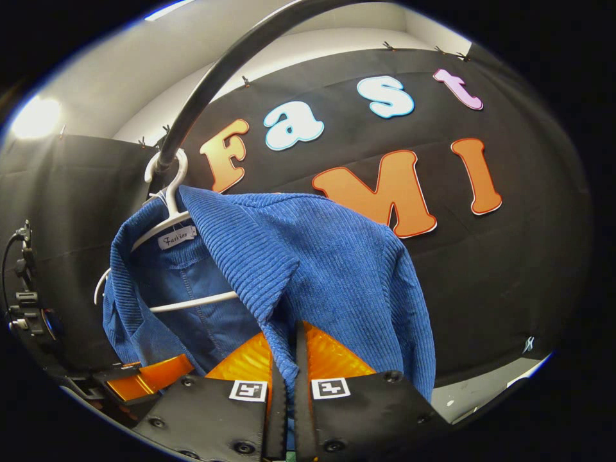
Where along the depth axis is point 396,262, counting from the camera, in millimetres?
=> Roughly 181 mm.
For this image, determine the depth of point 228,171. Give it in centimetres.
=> Roughly 81.0 cm.
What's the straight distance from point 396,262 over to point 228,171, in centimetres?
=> Roughly 82.6 cm.
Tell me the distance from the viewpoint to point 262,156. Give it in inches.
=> Roughly 30.0 in.
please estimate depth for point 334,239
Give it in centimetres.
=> Roughly 17.8 cm.
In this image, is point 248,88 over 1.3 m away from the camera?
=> No.
